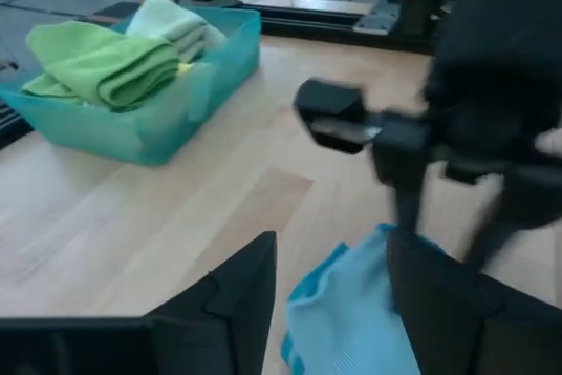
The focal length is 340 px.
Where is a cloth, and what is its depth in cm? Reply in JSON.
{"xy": [112, 68], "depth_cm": 30.5}
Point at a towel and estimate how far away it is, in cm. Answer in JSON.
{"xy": [160, 19], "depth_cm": 41.1}
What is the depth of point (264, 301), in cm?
8.4
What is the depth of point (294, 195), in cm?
29.5
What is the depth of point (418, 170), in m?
0.154
